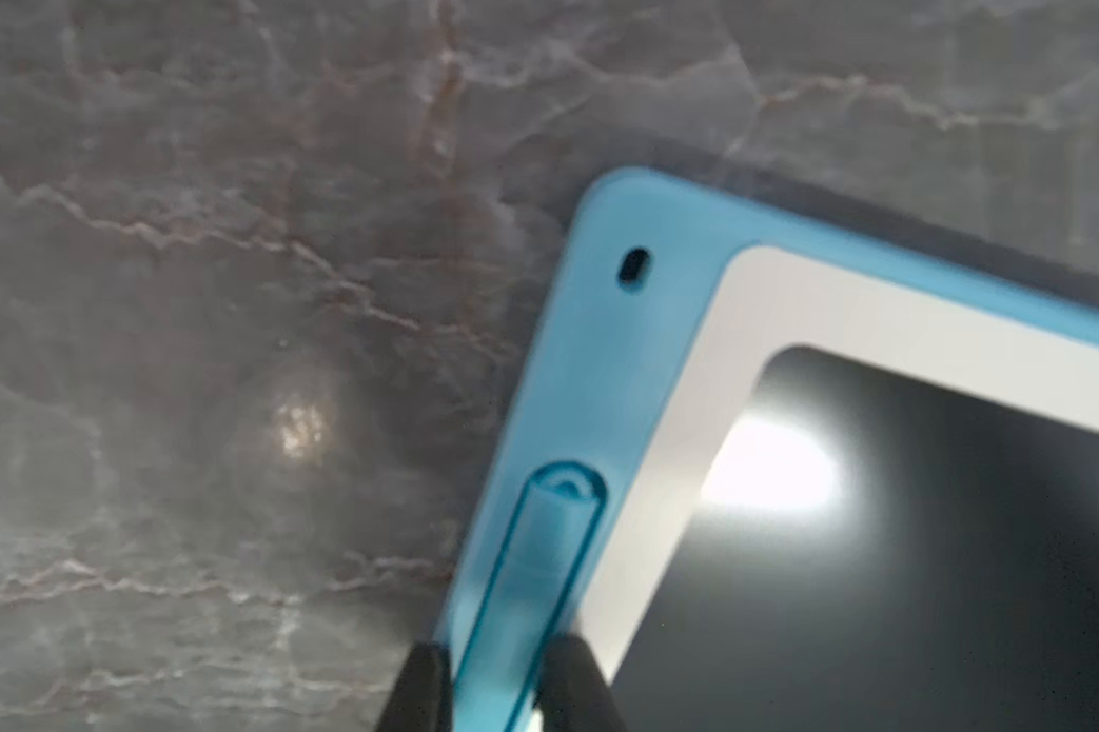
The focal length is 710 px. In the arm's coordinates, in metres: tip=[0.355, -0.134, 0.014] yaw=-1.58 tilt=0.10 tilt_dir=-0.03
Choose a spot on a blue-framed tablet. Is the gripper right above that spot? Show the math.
Blue-framed tablet: pixel (1017, 592)
Going straight down, the gripper lands at: (476, 678)
Offset right in the image ~ 0.067 m
Offset up in the image ~ 0.016 m
Image right, in the arm's axes = (cos(yaw), sin(yaw)) = (cos(-1.58), sin(-1.58)) = (-0.009, -1.000)
Image up, in the arm's axes = (-sin(yaw), cos(yaw)) = (1.000, -0.009)
Move = offset right * image right + offset up * image up = 0.067 * (-0.009, -1.000) + 0.016 * (1.000, -0.009) = (0.015, -0.067) m
New position = tip + move = (0.355, -0.134) + (0.015, -0.067) = (0.370, -0.201) m
Distance to move = sqrt(0.015**2 + (-0.067)**2) = 0.069 m
Lined up (within 0.02 m)? 0.069 >= 0.02, so no
